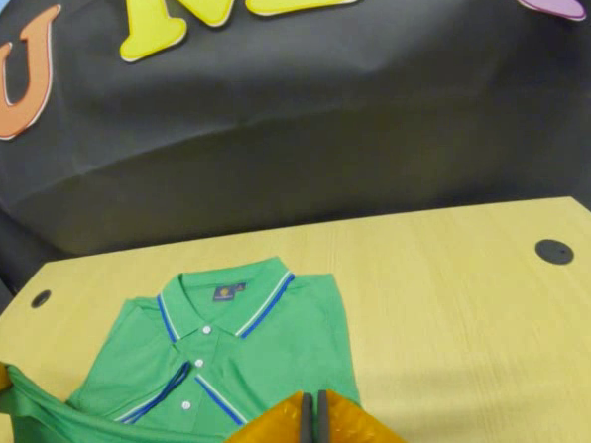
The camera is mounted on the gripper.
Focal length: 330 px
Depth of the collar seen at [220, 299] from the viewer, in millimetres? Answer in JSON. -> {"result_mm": 355}
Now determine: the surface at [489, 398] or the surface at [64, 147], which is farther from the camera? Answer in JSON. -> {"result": "surface at [64, 147]"}
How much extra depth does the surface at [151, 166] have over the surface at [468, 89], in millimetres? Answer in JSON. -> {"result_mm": 105}
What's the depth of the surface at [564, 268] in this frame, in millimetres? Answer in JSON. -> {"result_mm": 271}
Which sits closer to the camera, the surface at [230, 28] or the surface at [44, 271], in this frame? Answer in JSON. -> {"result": "surface at [230, 28]"}
